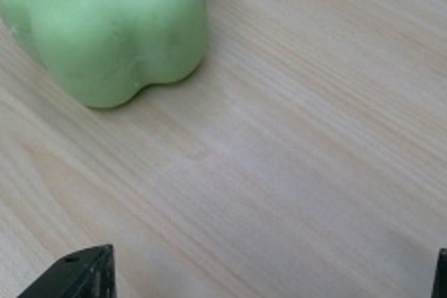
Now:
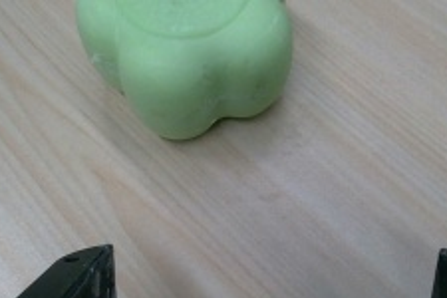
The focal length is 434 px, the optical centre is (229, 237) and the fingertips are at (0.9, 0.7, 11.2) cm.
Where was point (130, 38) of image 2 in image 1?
[39, 1]
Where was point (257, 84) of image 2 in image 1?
[170, 40]
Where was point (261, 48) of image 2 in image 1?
[168, 2]
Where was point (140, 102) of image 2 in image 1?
[56, 66]
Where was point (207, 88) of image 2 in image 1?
[120, 46]
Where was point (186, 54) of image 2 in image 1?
[93, 8]
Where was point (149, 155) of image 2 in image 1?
[78, 126]
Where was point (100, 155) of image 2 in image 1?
[30, 131]
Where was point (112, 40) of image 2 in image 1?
[24, 6]
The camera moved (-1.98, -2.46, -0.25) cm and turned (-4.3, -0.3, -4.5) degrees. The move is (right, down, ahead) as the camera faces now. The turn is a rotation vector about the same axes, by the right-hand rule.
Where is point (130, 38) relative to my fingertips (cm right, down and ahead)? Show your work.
Match in image 1: (39, 1)
Lens distortion: small
Without the rotation = (39, 1) rotated by (4.3, 0.3, 4.5) degrees = (54, -58)
Shift in y = -58 - 38 = -96 px
Pixels from centre = -58 - 237 = -295 px
Depth = (focal length * move down - pixels from centre * move ahead) / shift = (434 * (-2.46) - (-295) * (-0.25)) / (-96) = (-1067.64 - 73.75) / (-96) = -1141.39 / (-96) = 11.9 cm
Right of the camera = (x - centre x) * depth / focal length = (130 - 229) * 11.9 / 434 = -2.7 cm
Down from the camera = (y - centre y) * depth / focal length = (38 - 237) * 11.9 / 434 = -5.5 cm
Offset = (right, down, depth) - fingertips = (-2.7, -5.5, 11.9) - (0.9, 0.7, 11.2) = (-3.6, -6.2, 0.7) cm
If I closed now, would that point be between the fingertips? no
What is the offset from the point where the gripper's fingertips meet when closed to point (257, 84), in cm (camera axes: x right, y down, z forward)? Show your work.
Match in image 1: (170, 40)
Lens distortion: small
Without the rotation = (170, 40) rotated by (4.3, 0.3, 4.5) degrees = (188, -5)
Shift in y = -5 - 84 = -89 px
Pixels from centre = -5 - 237 = -242 px
Depth = (focal length * move down - pixels from centre * move ahead) / shift = (434 * (-2.46) - (-242) * (-0.25)) / (-89) = (-1067.64 - 60.5) / (-89) = -1128.14 / (-89) = 12.7 cm
Right of the camera = (x - centre x) * depth / focal length = (257 - 229) * 12.7 / 434 = 0.8 cm
Down from the camera = (y - centre y) * depth / focal length = (84 - 237) * 12.7 / 434 = -4.5 cm
Offset = (right, down, depth) - fingertips = (0.8, -4.5, 12.7) - (0.9, 0.7, 11.2) = (-0.1, -5.2, 1.5) cm
If I closed now, would that point be between the fingertips? no
